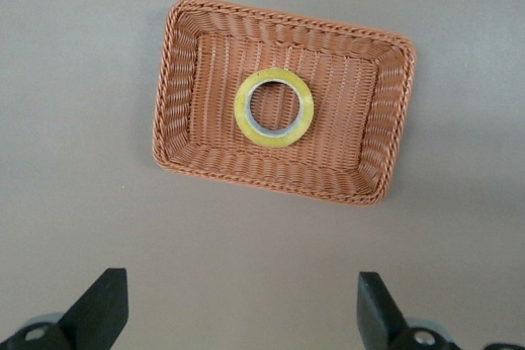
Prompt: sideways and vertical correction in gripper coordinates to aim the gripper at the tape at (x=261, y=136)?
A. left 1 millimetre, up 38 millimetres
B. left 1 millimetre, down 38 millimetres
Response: A

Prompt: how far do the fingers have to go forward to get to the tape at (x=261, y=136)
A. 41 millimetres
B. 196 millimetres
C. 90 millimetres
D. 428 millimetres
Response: D

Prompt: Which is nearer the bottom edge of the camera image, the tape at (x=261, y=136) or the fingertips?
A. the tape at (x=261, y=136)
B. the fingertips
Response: B

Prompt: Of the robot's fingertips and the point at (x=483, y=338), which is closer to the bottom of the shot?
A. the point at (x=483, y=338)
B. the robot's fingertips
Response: A

